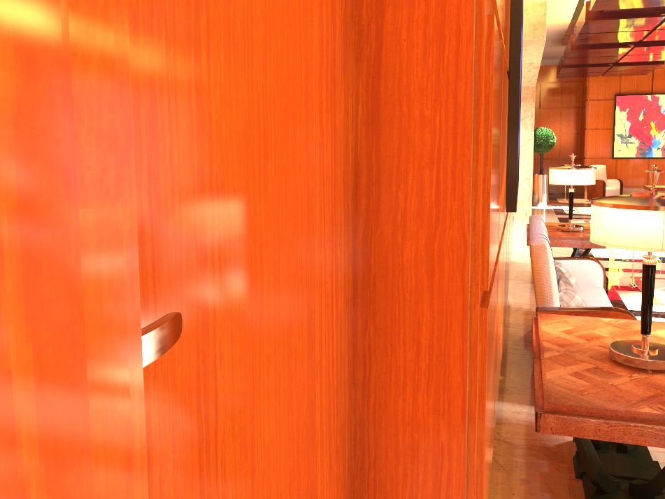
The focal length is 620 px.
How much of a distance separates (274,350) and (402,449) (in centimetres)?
76

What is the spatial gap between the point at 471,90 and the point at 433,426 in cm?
93

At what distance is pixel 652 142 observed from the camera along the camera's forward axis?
54.5 ft

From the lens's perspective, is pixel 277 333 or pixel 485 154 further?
pixel 485 154

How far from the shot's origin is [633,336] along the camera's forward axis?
291cm

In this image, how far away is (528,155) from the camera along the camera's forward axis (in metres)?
13.2

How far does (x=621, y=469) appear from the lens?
271 centimetres

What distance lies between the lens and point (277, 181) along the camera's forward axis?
1.20 m

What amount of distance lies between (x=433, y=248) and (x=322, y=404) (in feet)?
1.66

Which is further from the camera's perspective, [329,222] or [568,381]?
[568,381]

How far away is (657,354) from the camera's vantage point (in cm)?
251

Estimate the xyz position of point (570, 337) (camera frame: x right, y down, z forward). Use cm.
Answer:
(110, 41, 291)

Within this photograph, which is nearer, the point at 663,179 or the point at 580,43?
the point at 580,43

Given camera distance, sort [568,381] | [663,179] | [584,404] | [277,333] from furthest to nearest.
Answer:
[663,179] → [568,381] → [584,404] → [277,333]

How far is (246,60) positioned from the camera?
1.04 meters

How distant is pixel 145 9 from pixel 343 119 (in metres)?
0.90

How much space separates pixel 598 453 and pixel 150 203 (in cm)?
269

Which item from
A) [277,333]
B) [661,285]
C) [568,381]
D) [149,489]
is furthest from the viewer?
[661,285]

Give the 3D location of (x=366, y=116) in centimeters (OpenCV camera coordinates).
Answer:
(9, -36, 168)

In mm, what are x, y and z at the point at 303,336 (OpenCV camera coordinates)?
(-64, 193, 1383)

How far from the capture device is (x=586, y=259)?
5.00 metres

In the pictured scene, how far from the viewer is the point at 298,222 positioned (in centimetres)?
132

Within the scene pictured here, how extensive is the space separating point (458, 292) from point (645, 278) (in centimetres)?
123
